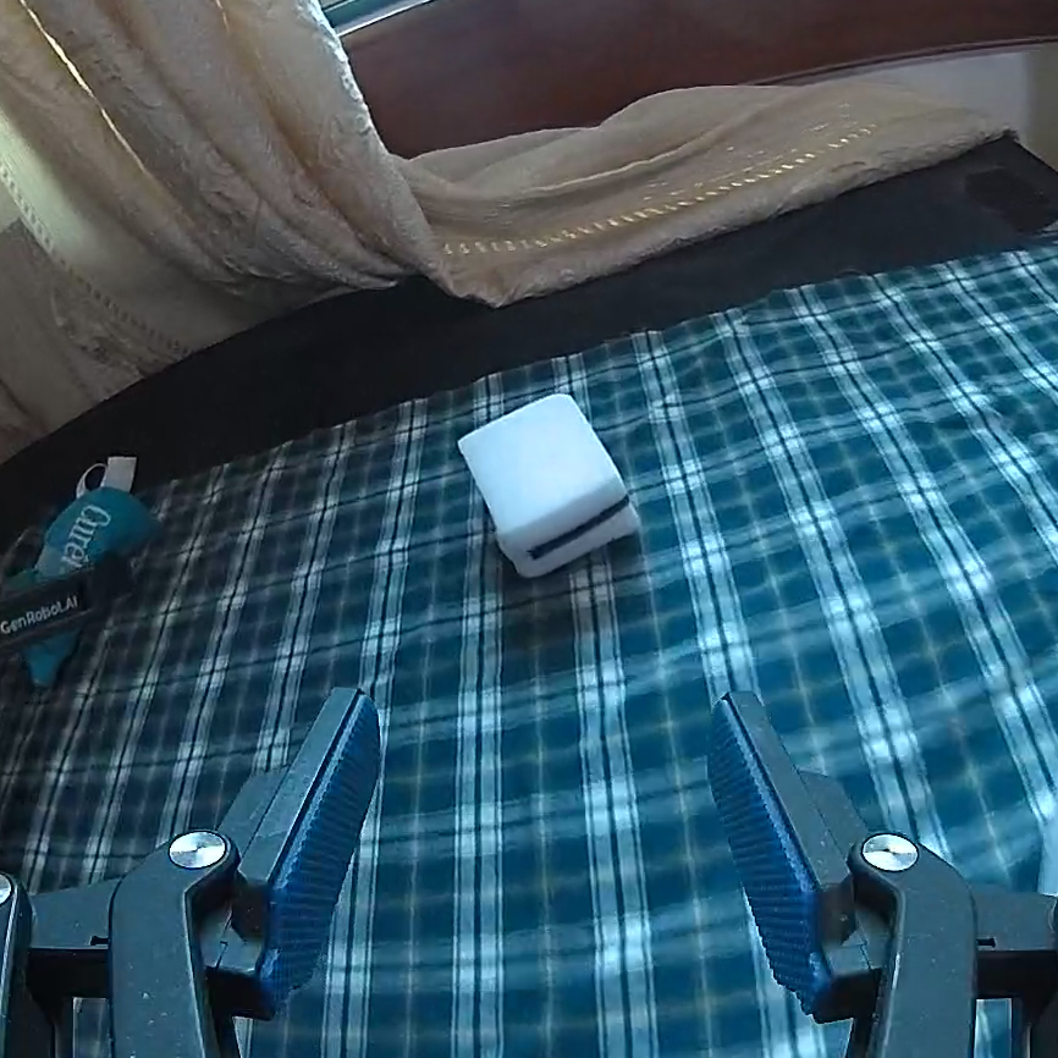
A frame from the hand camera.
Toward the white foam block at (546, 477): must the plaid cloth at (905, 492) shift left or right in the frame?

left

Is the width of the white foam block at (546, 477) under 8.5 cm? Reply YES or NO.

YES.

Assuming the camera doesn't move, which way should the beige cloth at (92, 128) be pushed sideways so it sits in the horizontal centre of the image?

right

Compared with the plaid cloth at (905, 492), is the beige cloth at (92, 128) down or up in the picture?

up

With the white foam block at (546, 477) as the reference, is the beige cloth at (92, 128) down or up on screen?

up

